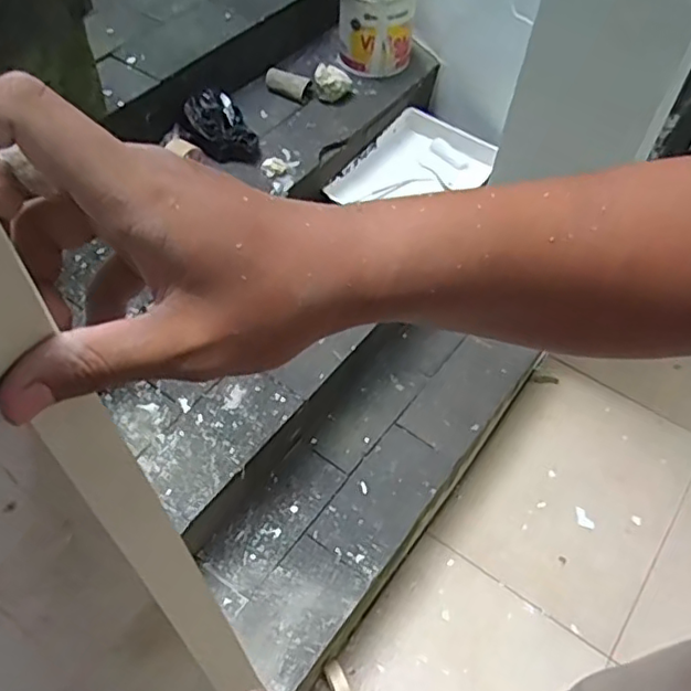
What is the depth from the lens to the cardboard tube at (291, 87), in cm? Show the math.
Opposite edges: (264, 78), (311, 93)
Actual size across the line of sight ≈ 11.7 cm
Size in the image = √((311 − 264)² + (93 − 78)²) = 49 px
Focal length ≈ 660 px
Depth = focal length × actual size / size in the image = 660 × 11.7 / 49 = 157.6 cm
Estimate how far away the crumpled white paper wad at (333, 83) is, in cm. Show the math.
Opposite edges: (330, 64), (330, 103)
Actual size across the line of sight ≈ 9.4 cm
Size in the image = 103 − 64 = 39 px
Depth = focal length × actual size / size in the image = 660 × 9.4 / 39 = 159.1 cm
